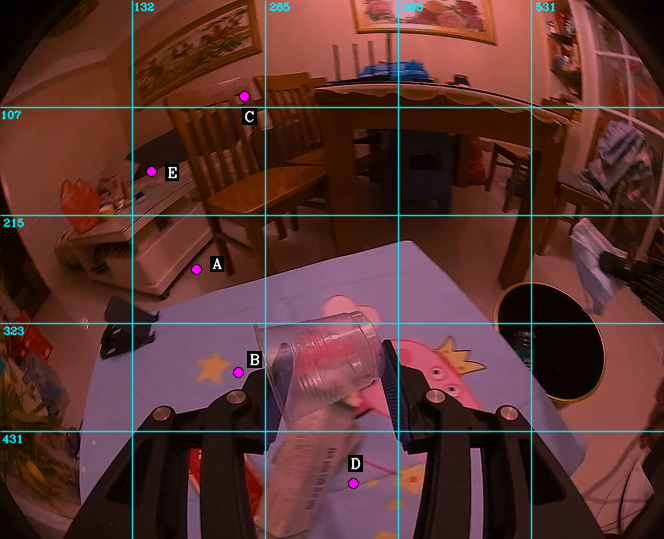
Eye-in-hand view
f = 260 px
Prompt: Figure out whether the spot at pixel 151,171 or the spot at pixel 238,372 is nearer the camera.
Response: The spot at pixel 238,372.

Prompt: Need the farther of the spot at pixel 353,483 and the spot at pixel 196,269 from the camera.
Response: The spot at pixel 196,269.

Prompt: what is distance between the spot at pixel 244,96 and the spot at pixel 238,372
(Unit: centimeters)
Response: 118.9 cm.

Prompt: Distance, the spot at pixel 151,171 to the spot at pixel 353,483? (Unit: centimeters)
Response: 336.1 cm.

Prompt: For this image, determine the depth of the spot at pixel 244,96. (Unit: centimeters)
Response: 88.3 cm.

